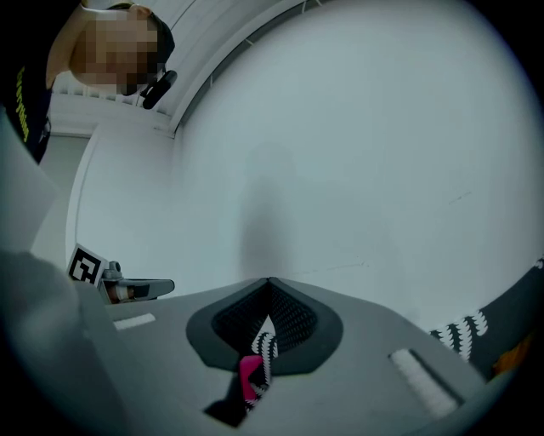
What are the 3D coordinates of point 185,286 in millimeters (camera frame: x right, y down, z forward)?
(-789, 646, 944)

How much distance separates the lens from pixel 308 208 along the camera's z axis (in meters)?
0.395

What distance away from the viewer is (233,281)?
0.619m

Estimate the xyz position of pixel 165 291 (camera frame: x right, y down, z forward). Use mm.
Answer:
(-203, 144, 179)

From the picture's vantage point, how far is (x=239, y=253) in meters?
0.586

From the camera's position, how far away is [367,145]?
286 mm

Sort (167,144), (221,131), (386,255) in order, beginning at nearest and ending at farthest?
(386,255) → (221,131) → (167,144)

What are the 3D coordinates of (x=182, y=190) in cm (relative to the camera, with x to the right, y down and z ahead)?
(-83.3, -22.9, 102.9)

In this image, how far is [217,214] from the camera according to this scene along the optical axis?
0.686m

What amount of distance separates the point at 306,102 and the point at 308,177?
11.93 inches

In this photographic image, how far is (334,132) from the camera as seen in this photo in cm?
33.8

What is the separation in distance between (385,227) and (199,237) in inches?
38.72

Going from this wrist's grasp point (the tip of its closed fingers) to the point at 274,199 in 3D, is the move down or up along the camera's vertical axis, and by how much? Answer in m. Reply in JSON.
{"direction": "up", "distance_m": 0.110}

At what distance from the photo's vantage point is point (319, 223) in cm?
37.6

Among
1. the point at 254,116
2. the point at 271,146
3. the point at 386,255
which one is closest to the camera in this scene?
the point at 386,255

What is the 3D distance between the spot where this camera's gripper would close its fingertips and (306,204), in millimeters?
326

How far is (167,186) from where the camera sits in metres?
1.078

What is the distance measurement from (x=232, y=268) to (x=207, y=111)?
1232 mm

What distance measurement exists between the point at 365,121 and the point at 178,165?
1515 millimetres

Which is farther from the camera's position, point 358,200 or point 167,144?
point 167,144

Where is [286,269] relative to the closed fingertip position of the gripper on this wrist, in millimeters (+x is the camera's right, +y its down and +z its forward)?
(57, 143, 335)

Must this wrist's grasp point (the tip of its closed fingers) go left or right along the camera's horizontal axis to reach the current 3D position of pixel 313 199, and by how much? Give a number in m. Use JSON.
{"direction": "right", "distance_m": 0.132}

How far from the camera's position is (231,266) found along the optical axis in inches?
24.50

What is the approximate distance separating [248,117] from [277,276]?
0.749m

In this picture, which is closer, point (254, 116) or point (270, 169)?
point (270, 169)

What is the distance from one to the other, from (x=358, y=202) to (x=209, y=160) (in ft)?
2.794

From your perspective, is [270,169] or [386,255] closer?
[386,255]
